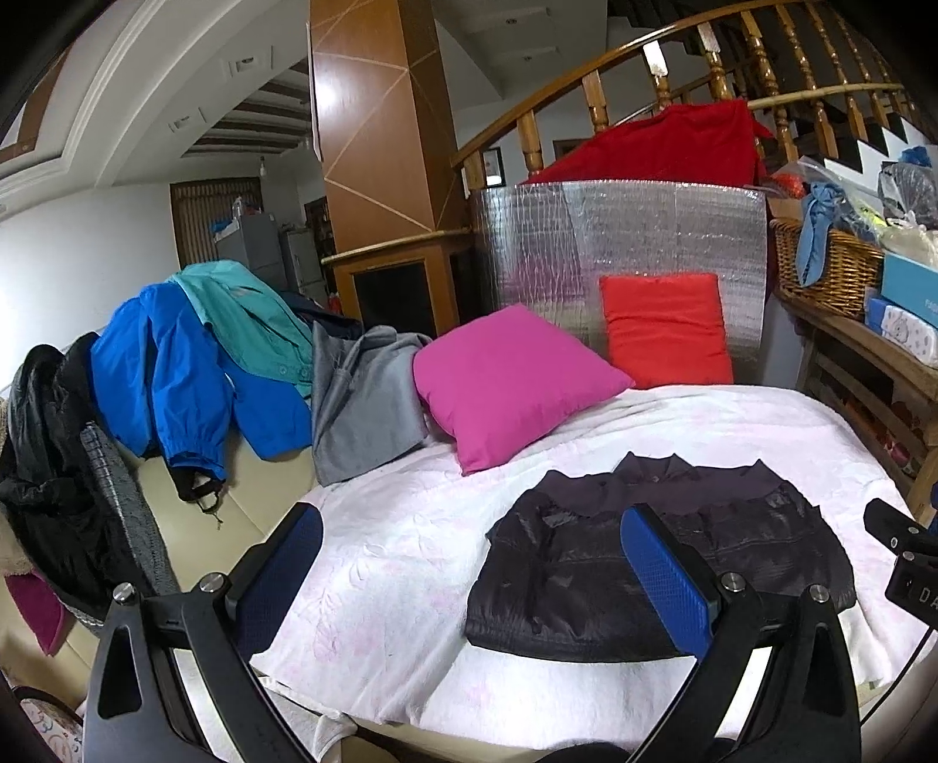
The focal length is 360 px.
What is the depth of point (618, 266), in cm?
105.9
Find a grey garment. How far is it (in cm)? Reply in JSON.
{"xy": [366, 404], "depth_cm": 80.2}
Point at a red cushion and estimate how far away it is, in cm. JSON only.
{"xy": [666, 332], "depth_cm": 94.1}
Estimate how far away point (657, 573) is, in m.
0.087
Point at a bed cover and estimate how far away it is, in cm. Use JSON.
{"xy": [369, 640], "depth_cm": 38.6}
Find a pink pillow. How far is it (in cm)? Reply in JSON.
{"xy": [506, 377], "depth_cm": 72.1}
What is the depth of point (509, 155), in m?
3.712
